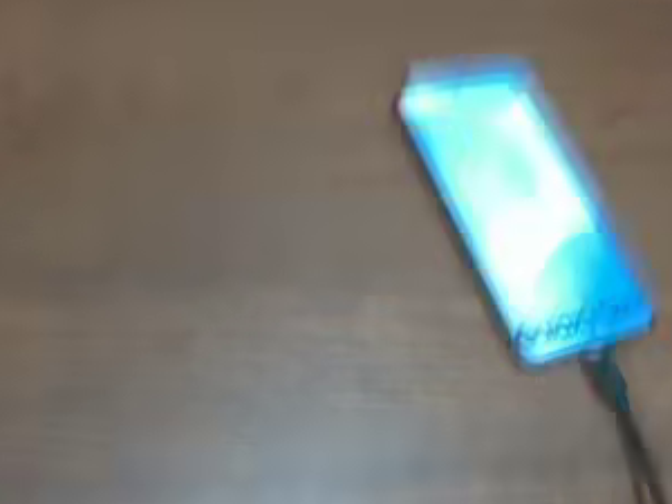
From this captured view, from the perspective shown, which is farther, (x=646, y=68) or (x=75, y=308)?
(x=646, y=68)

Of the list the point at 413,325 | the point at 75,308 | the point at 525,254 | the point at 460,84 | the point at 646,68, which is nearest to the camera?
the point at 75,308

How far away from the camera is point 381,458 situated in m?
0.29

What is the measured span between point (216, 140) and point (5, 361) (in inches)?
5.45

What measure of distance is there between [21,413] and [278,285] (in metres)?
0.11

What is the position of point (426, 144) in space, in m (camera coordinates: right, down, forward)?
(0.045, -0.054, 0.365)

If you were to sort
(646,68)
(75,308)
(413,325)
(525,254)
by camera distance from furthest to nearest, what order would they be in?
1. (646,68)
2. (525,254)
3. (413,325)
4. (75,308)

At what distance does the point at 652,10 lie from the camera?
1.566ft

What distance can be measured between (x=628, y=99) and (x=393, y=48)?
0.469ft

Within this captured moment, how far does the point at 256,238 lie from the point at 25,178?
0.10 metres

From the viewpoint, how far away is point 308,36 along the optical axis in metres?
0.40

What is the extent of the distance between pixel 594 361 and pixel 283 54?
219 mm

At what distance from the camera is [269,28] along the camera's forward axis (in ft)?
1.30

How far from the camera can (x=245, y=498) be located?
26.9 cm

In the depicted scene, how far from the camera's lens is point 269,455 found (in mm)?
279

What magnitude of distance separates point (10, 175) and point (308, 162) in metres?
0.14

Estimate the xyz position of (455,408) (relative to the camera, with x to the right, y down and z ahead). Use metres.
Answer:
(0.050, 0.065, 0.304)

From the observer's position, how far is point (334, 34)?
40.4 cm

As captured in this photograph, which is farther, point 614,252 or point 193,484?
point 614,252

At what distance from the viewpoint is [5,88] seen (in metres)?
0.34

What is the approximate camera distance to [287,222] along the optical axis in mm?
333

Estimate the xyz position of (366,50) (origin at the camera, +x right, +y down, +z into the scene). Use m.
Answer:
(0.017, -0.112, 0.402)

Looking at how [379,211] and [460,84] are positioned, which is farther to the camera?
[460,84]
